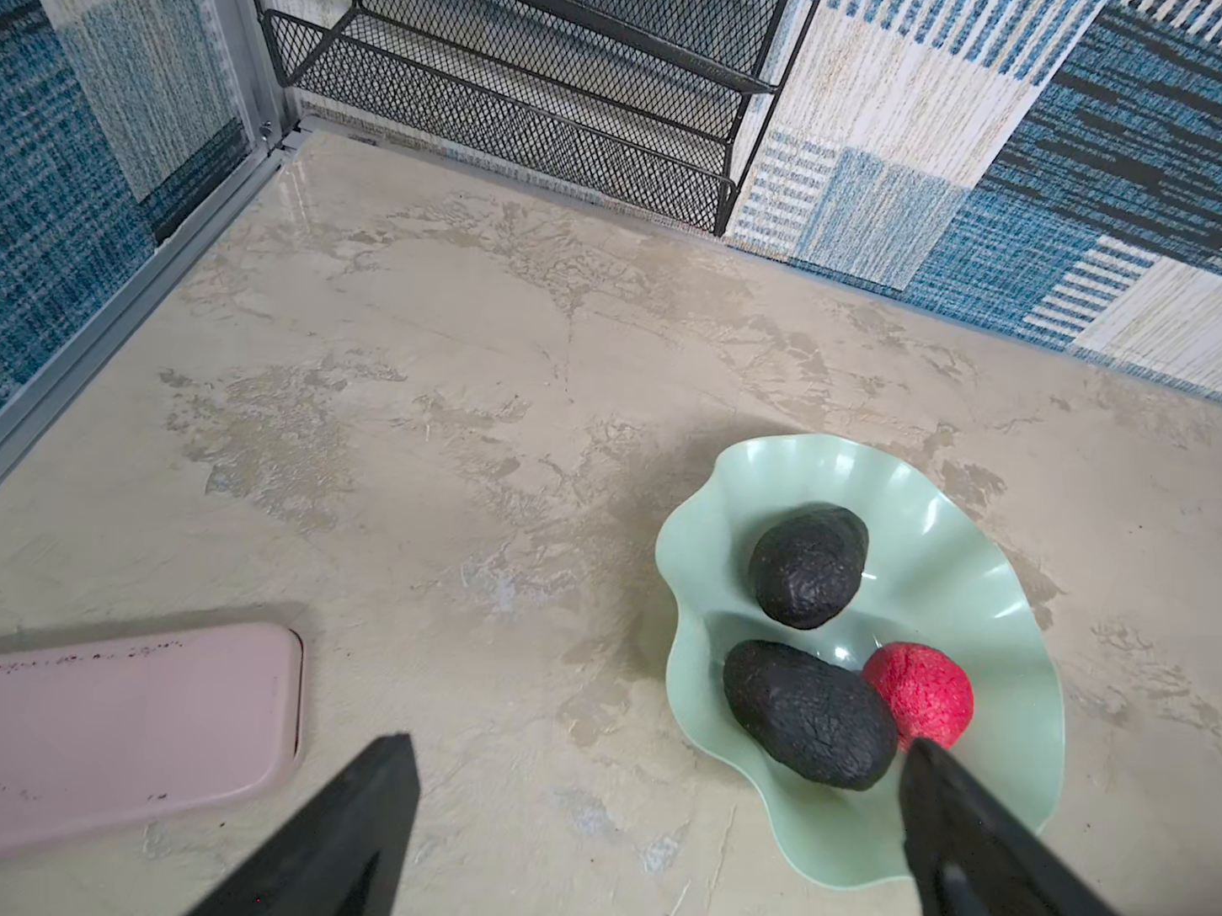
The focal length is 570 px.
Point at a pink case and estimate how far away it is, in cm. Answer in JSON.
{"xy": [36, 747], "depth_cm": 21.5}
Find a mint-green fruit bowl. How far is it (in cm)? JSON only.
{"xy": [940, 593], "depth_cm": 35.7}
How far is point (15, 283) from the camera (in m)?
0.34
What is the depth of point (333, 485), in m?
0.33
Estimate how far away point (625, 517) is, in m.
0.37
